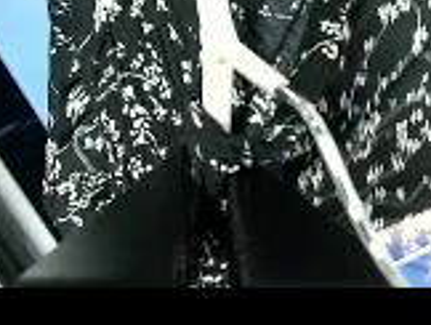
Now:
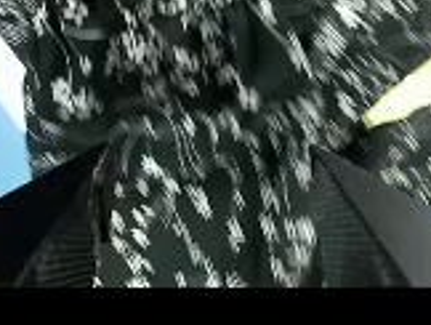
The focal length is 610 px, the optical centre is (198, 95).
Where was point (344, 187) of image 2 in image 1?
on the gripper
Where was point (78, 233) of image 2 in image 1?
on the gripper
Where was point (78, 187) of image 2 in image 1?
on the gripper
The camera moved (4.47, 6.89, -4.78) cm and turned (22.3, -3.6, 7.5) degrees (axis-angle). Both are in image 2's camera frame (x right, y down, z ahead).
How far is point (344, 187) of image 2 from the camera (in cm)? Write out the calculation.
Match in image 1: it moves with the camera, so can't triangulate
Estimated depth ≈ 13.2 cm
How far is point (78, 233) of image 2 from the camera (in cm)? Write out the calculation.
Match in image 1: it moves with the camera, so can't triangulate
Estimated depth ≈ 13.4 cm
